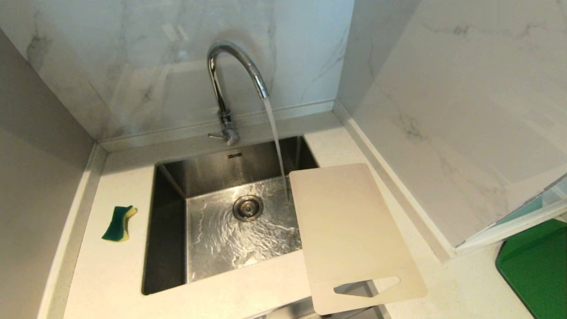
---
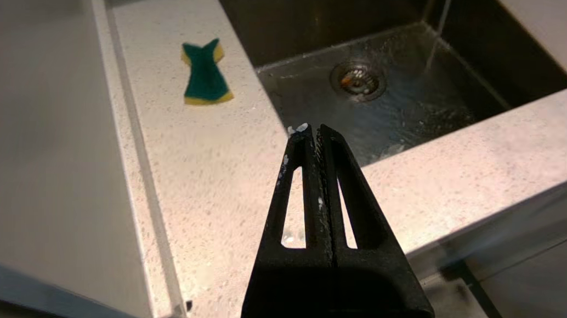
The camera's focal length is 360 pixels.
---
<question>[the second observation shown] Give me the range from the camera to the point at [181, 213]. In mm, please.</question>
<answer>379</answer>
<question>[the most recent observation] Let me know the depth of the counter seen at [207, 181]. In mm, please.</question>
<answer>395</answer>
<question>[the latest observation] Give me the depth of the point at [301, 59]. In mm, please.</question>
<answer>763</answer>
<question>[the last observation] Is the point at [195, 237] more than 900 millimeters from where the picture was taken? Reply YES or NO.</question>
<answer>NO</answer>
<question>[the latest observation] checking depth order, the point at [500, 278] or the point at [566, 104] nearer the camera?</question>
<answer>point at [566, 104]</answer>
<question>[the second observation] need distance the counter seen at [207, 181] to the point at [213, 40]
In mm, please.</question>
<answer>198</answer>
